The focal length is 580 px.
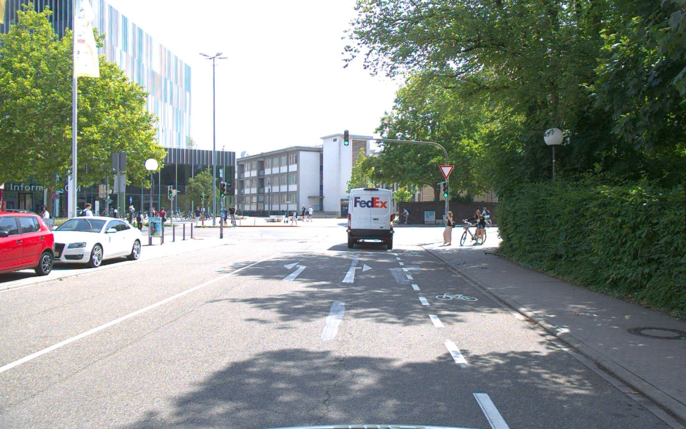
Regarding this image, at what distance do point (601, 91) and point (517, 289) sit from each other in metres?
4.02

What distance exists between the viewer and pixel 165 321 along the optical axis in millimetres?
8078

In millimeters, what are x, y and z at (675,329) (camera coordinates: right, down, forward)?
(4350, 1502, 7670)

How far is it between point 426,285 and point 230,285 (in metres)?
4.21

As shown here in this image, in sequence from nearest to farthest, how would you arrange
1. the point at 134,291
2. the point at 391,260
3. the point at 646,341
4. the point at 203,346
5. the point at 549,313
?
the point at 203,346 < the point at 646,341 < the point at 549,313 < the point at 134,291 < the point at 391,260

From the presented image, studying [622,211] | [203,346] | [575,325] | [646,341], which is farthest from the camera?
[622,211]

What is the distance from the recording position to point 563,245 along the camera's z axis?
14.1 metres

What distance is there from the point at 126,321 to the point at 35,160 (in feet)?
89.3

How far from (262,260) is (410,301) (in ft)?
29.6

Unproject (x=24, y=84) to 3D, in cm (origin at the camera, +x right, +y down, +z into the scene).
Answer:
(-1615, -599, 2876)

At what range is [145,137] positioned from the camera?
1310 inches

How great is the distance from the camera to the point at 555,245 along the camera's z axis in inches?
563

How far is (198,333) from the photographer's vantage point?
7237 millimetres

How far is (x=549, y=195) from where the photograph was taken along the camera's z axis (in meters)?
15.2

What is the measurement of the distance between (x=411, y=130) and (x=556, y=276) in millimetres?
52744

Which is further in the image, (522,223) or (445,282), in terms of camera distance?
(522,223)

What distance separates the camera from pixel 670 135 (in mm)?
11405

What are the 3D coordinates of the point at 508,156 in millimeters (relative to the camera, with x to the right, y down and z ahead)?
(5626, -1815, 20233)

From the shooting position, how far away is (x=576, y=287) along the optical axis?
39.1ft

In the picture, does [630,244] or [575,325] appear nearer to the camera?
[575,325]

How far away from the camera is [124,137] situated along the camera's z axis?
108ft

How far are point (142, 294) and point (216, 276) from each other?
9.60ft

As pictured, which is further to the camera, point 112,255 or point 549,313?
point 112,255
